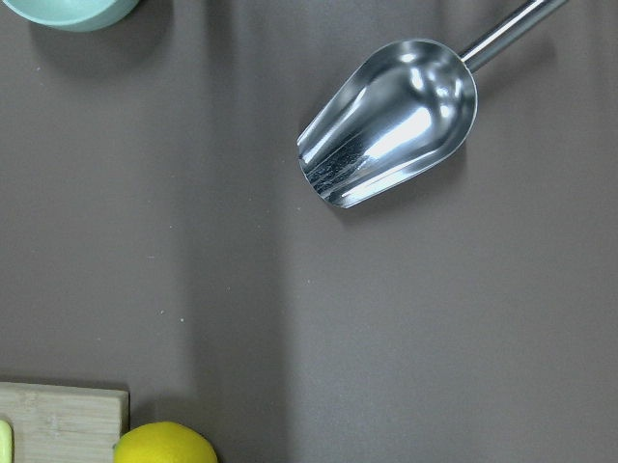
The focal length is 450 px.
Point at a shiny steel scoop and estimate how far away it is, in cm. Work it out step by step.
Location: (391, 120)
Edge pixels: (385, 46), (472, 125)
Apparent size = √((472 - 385)² + (125 - 46)²) = 118 px
Actual size ≈ 8.9 cm
Distance from the camera = focal length · actual size / apparent size = 450 · 8.9 / 118 = 33.9 cm
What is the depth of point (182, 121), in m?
0.39
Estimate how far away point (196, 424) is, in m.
0.40
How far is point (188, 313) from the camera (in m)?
0.40
